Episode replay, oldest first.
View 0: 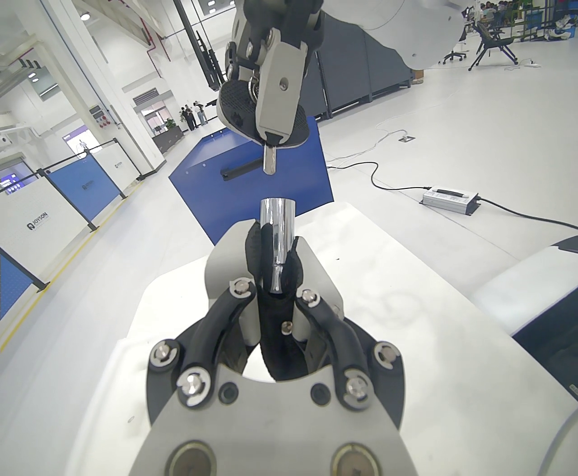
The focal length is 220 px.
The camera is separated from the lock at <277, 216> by 113 millimetres.
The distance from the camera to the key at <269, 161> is 132 millimetres.
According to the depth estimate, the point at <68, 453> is 850 millimetres from the camera.
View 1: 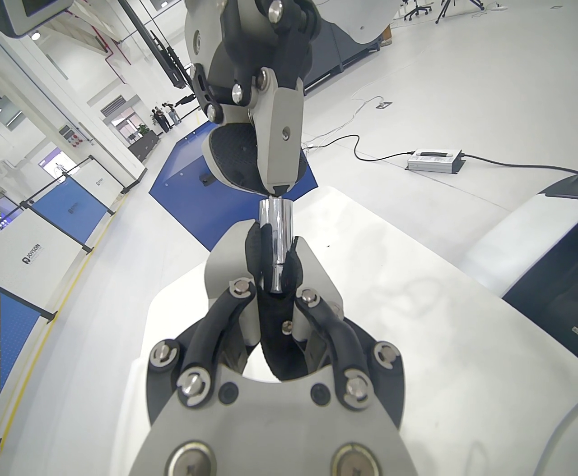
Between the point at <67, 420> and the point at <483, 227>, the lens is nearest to the point at <483, 227>.
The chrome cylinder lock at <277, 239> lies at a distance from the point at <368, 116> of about 2605 millimetres.
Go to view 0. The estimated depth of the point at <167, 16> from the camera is 5086 millimetres.
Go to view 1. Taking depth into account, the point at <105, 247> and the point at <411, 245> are 4165 millimetres apart.
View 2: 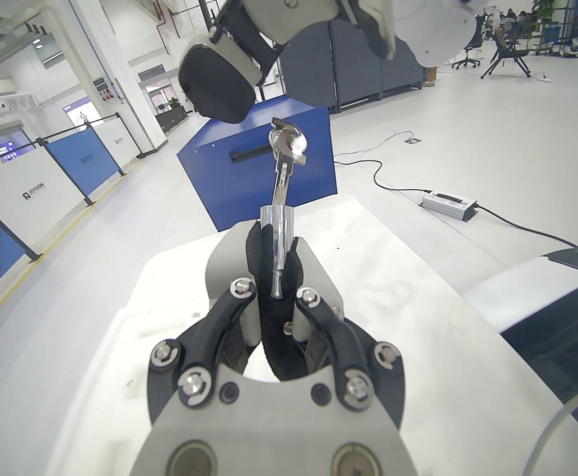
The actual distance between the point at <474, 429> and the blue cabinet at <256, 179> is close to 620 millimetres.
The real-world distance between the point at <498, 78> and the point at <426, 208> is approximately 4183 millimetres.
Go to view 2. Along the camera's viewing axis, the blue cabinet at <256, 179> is 621 millimetres out.
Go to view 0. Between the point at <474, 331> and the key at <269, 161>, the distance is 315 millimetres.
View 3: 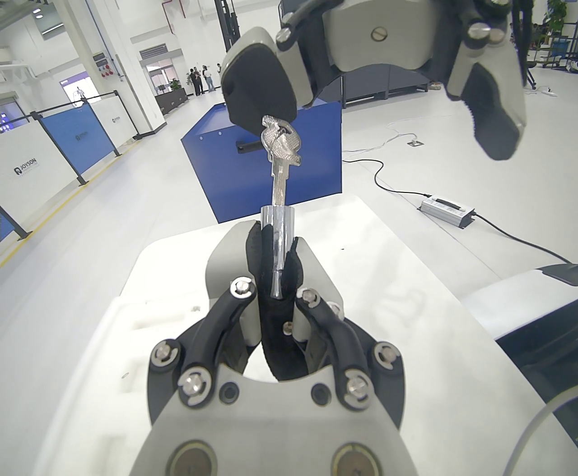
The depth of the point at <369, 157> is 2193 millimetres.
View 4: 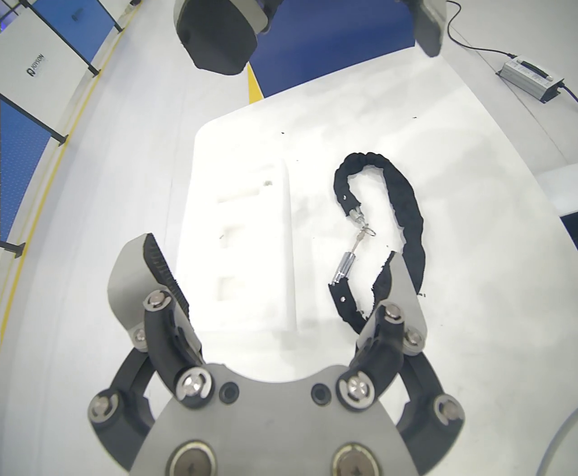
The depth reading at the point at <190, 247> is 393 millimetres.
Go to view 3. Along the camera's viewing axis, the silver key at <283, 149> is 126 millimetres out.
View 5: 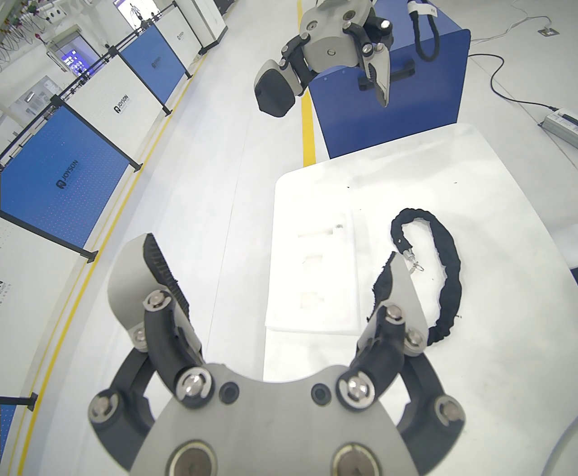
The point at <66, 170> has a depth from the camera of 2328 millimetres.
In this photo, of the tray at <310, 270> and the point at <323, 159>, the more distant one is the point at <323, 159>.
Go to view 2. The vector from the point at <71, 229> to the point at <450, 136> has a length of 4838 millimetres.
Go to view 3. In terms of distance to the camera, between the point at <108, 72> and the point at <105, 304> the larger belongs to the point at <108, 72>.
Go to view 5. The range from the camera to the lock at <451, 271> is 403 millimetres.
